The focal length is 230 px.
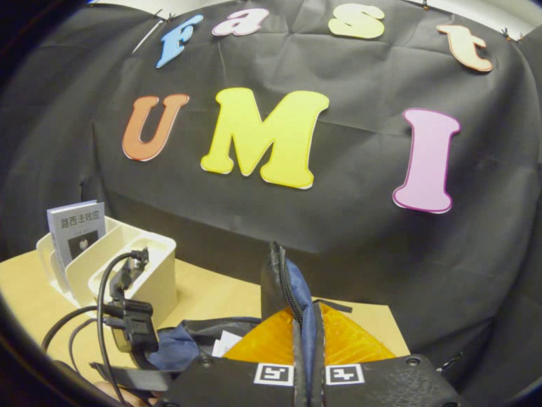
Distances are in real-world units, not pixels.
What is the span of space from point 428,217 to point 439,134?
0.834ft

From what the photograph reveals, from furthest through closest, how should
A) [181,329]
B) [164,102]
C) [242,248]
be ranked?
[164,102] → [242,248] → [181,329]

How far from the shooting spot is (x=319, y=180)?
0.604 m

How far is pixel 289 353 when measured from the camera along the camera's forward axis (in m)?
0.077

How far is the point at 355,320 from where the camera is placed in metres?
0.559

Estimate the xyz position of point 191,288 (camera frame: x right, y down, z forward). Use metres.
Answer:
(-0.254, 0.286, 0.633)

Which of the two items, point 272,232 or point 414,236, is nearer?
point 414,236

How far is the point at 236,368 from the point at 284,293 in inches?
2.97

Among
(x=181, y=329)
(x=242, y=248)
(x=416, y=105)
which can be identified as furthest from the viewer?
(x=242, y=248)

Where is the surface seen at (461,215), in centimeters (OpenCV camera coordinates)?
(50.1, 2.6, 46.1)

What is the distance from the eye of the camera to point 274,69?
634mm

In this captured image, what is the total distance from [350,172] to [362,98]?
0.829ft

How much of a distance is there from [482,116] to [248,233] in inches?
31.68

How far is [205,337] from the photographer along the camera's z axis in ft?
1.267

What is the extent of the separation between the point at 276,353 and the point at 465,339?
0.888 metres

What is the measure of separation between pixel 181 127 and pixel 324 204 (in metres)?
0.585

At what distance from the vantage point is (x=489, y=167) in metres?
0.411

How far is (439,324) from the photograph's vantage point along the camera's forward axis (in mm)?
496

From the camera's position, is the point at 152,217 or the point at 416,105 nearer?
the point at 416,105

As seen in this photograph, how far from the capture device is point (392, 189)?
1.717 feet

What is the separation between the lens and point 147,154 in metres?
0.795

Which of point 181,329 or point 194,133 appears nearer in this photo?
point 181,329

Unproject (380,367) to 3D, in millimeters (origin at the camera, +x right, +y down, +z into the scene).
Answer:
(36, 64, 53)
